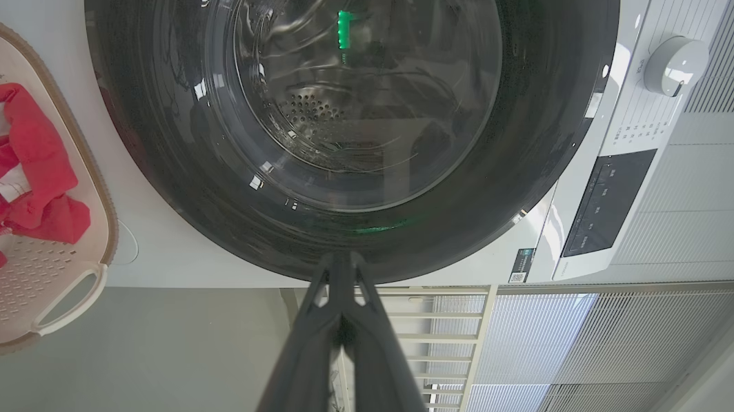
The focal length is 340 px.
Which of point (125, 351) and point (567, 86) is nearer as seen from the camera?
point (567, 86)

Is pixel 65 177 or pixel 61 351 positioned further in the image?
pixel 61 351

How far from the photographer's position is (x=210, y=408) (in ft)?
3.014

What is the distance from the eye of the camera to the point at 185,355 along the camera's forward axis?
805 mm

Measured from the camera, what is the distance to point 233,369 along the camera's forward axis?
1076mm

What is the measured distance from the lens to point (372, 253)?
438mm

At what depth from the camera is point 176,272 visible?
0.471m

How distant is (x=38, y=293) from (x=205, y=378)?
674mm

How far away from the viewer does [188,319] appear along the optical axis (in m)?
0.829

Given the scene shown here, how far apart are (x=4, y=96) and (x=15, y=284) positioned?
22.6 cm

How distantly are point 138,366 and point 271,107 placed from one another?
0.614 meters

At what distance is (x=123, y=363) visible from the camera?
0.583 metres

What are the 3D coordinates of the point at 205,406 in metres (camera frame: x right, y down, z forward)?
(-0.470, 0.587, 0.894)

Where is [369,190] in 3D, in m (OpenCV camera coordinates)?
(0.003, -0.020, 0.451)

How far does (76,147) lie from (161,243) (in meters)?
0.158

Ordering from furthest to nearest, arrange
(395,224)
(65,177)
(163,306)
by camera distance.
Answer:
(163,306) > (395,224) > (65,177)

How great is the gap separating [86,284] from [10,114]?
23.0 centimetres

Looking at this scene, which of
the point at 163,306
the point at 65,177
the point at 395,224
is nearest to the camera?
the point at 65,177

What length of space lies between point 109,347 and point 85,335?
0.069m

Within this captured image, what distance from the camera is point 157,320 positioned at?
0.695m

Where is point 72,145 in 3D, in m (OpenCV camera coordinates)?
(-0.343, -0.073, 0.362)

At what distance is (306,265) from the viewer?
1.422ft

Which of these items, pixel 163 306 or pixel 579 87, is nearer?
pixel 579 87
